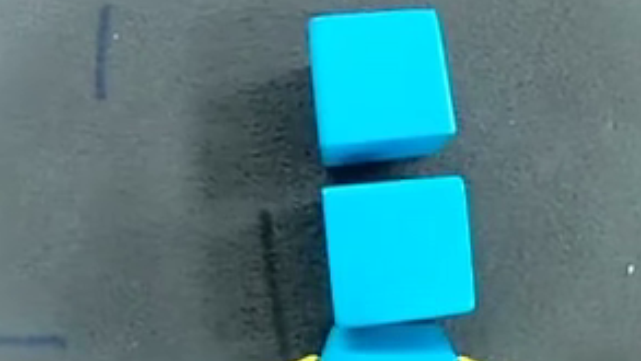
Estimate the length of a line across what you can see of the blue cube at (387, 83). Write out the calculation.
Physical size ≈ 2.9 cm
Endpoints: (313, 92), (448, 77)
Apparent size = sqrt((448 - 313)^2 + (92 - 77)^2) = 136 px
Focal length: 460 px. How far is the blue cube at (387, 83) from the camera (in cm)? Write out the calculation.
Distance = focal length * physical size / apparent size = 460 * 2.9 / 136 = 9.8 cm
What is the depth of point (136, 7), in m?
0.120
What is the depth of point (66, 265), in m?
0.111
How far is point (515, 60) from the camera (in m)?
0.134
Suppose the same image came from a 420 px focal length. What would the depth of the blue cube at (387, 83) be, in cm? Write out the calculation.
Distance = focal length * physical size / apparent size = 420 * 2.9 / 136 = 9.0 cm
